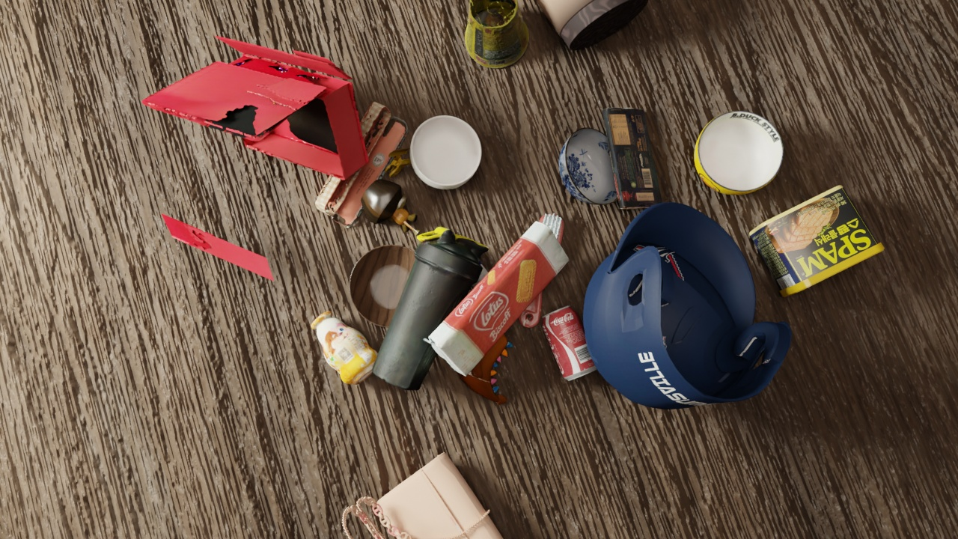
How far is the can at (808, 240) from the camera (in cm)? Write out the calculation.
Edges: (766, 265), (861, 217)
True span across the view ≈ 14.8 cm
Apparent span = sqrt((861 - 766)^2 + (265 - 217)^2) = 106 px
Focal length ≈ 690 px
Distance from the camera = focal length * true span / apparent span = 690 * 14.8 / 106 = 96.3 cm
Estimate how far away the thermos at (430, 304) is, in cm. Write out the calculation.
Edges: (458, 237), (390, 384)
True span across the view ≈ 22.2 cm
Apparent span = sqrt((458 - 390)^2 + (384 - 237)^2) = 162 px
Distance from the camera = focal length * true span / apparent span = 690 * 22.2 / 162 = 94.6 cm
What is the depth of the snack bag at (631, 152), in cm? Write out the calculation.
Edges: (623, 108), (641, 208)
True span across the view ≈ 14.9 cm
Apparent span = sqrt((641 - 623)^2 + (208 - 108)^2) = 102 px
Distance from the camera = focal length * true span / apparent span = 690 * 14.9 / 102 = 100.8 cm
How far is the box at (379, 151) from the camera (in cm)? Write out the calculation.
Edges: (389, 110), (328, 216)
True span across the view ≈ 18.2 cm
Apparent span = sqrt((389 - 328)^2 + (216 - 110)^2) = 122 px
Distance from the camera = focal length * true span / apparent span = 690 * 18.2 / 122 = 102.9 cm
